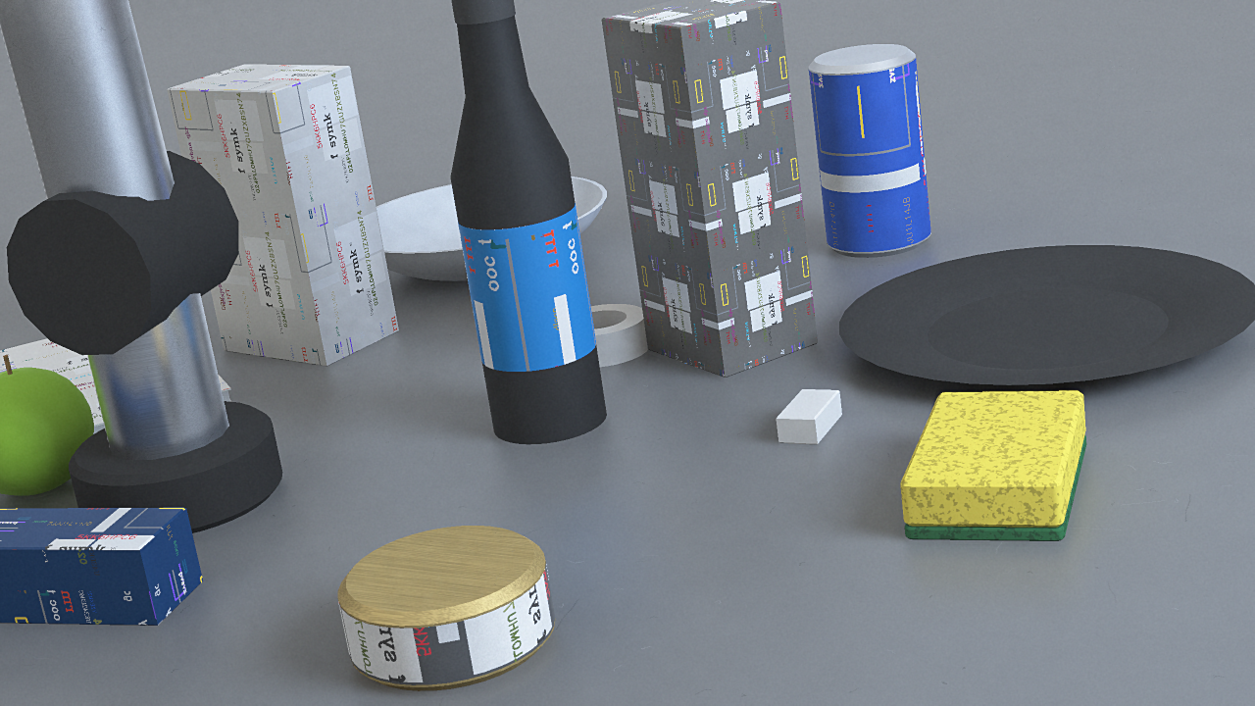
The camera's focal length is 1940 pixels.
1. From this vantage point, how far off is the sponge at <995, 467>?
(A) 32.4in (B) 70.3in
(A) 32.4in
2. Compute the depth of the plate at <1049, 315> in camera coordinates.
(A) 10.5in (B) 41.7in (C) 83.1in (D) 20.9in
(B) 41.7in
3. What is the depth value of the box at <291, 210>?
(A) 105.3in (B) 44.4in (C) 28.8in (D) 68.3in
(B) 44.4in
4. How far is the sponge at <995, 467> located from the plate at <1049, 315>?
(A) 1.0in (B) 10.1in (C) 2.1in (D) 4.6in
(B) 10.1in
